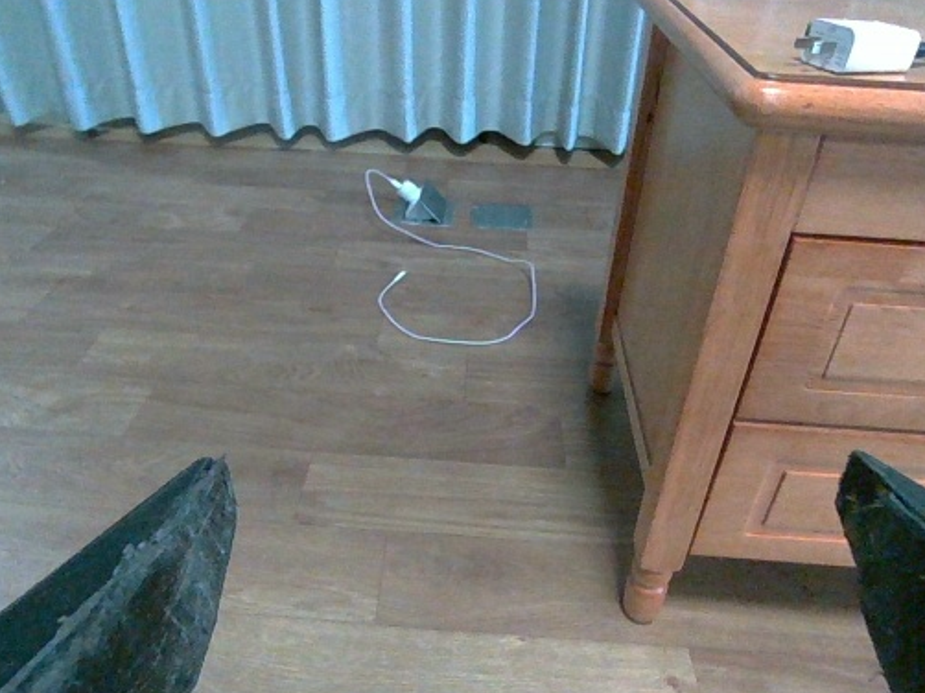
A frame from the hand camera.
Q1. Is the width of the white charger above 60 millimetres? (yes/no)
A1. No.

